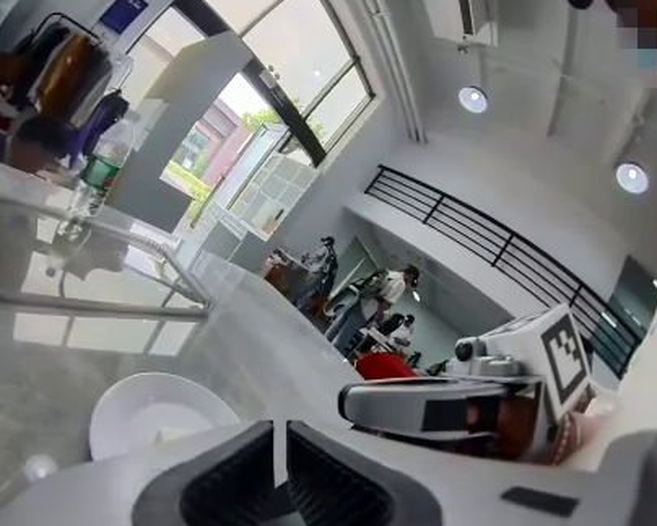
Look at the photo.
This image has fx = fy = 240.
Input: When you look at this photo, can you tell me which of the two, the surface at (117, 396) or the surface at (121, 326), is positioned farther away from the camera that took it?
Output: The surface at (121, 326)
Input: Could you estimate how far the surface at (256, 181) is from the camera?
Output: About 3550 mm
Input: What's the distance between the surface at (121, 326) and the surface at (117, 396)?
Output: About 111 mm
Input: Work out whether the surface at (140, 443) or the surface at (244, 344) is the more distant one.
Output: The surface at (244, 344)
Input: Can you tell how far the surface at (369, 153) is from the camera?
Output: About 5360 mm
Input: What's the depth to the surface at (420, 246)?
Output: About 4695 mm
